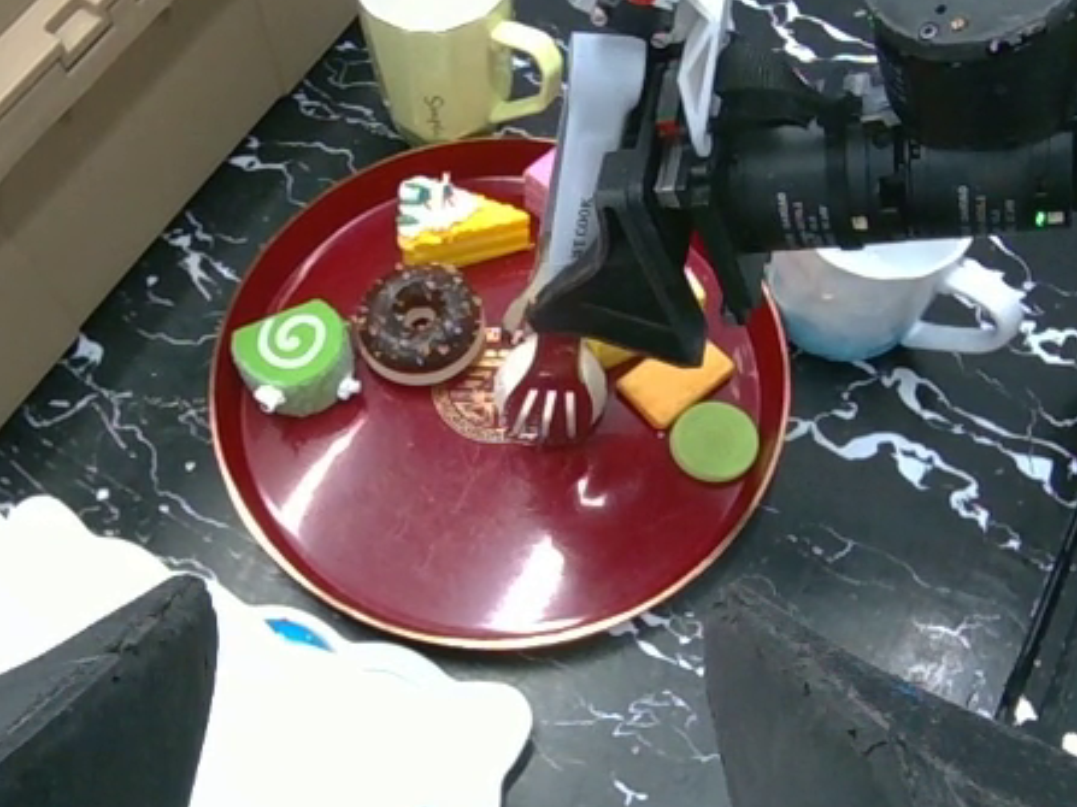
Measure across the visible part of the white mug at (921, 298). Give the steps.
Real size: about 11.0 cm
Edge pixels: (778, 307), (1016, 293)
Size in pixels = sqrt((1016 - 778)^2 + (307 - 293)^2) = 238 px
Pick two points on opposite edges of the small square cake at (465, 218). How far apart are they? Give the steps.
Real size: about 4.2 cm
Edge pixels: (465, 189), (465, 266)
Size in pixels = 266 - 189 = 77 px
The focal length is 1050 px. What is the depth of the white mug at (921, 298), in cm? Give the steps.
Depth = focal length * real size / size in pixels = 1050 * 11.0 / 238 = 48.5 cm
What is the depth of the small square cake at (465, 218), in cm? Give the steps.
Depth = focal length * real size / size in pixels = 1050 * 4.2 / 77 = 57.3 cm
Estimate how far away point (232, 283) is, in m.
0.608
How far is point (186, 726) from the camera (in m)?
0.134
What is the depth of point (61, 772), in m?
0.094
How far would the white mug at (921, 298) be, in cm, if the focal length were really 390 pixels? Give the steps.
Depth = focal length * real size / size in pixels = 390 * 11.0 / 238 = 18.0 cm
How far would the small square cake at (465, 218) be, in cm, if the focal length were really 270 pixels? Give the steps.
Depth = focal length * real size / size in pixels = 270 * 4.2 / 77 = 14.7 cm
